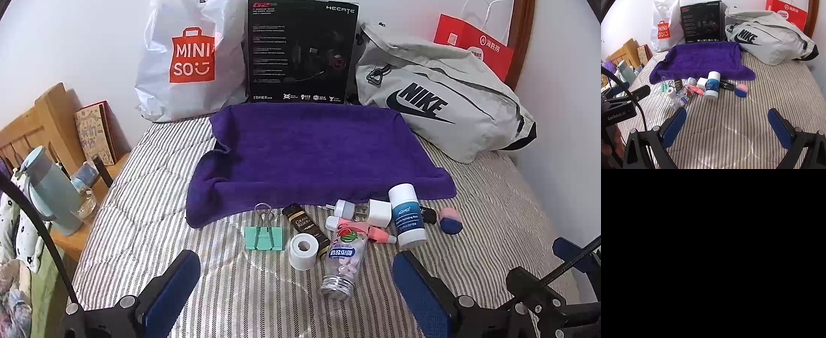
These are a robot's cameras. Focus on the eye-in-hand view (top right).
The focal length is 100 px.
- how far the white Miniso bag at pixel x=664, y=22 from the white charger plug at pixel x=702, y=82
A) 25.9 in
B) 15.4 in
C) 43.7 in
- B) 15.4 in
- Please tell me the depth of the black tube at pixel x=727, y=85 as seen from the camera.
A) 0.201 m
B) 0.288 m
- B) 0.288 m
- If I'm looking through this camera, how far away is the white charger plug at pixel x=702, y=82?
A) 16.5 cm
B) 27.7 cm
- B) 27.7 cm
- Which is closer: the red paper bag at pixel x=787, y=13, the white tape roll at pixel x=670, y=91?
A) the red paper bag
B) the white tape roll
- B) the white tape roll
